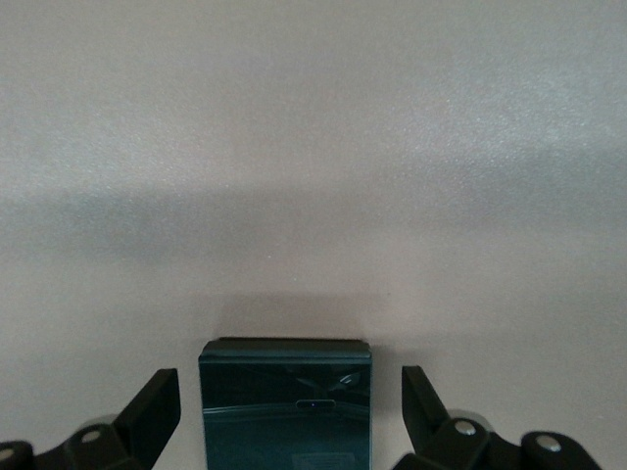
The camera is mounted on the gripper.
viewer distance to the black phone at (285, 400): 6.0 in
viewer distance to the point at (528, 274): 6.1 in
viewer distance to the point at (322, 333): 6.5 in
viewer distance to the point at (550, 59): 5.6 in
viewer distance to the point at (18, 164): 6.2 in
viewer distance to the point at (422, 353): 6.4 in
